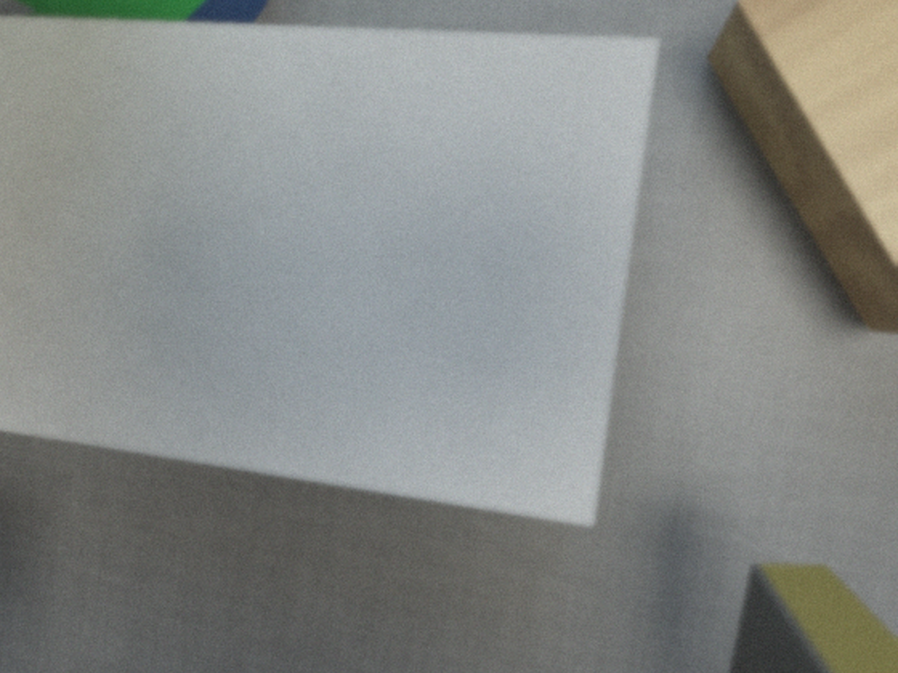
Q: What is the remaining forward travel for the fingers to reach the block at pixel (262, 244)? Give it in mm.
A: about 14 mm
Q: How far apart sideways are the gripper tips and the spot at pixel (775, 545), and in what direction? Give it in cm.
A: 6.4 cm to the right
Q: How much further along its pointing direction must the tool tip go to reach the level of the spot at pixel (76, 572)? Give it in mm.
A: about 45 mm
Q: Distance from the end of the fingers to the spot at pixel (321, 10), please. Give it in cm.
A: about 9.2 cm
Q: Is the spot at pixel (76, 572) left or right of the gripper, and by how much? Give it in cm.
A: 4.7 cm to the left
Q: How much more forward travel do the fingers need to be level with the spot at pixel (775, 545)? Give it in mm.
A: about 26 mm
